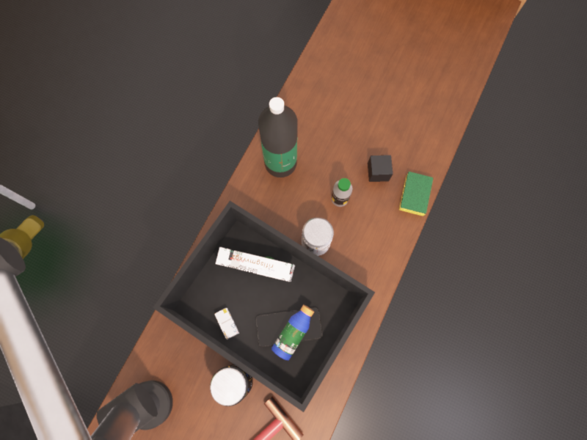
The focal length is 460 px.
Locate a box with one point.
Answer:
[255, 264]

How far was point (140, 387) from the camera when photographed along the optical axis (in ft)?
3.102

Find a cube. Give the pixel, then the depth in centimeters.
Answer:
(380, 168), 117.8 centimeters

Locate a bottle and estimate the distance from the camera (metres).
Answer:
[293, 333], 1.056 metres

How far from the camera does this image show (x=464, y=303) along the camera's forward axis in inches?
69.70

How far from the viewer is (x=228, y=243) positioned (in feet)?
3.861

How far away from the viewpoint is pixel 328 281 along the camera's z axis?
45.28 inches

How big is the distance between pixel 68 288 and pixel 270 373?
1.083 metres

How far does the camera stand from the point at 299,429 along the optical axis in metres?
1.047

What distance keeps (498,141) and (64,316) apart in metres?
1.908

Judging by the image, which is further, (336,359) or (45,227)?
(45,227)

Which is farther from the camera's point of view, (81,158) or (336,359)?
(81,158)

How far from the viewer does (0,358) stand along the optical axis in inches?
67.51

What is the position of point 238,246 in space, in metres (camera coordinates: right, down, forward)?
(-0.143, 0.067, 1.175)

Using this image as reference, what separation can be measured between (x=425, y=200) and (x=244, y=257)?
0.490 m

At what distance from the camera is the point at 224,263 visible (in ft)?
3.580

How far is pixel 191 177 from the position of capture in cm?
190.9

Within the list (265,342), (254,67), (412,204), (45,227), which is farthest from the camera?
(254,67)

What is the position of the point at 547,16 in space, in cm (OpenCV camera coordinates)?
(118.5, -94.9, 212.4)

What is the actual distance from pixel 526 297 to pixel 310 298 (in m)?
1.081
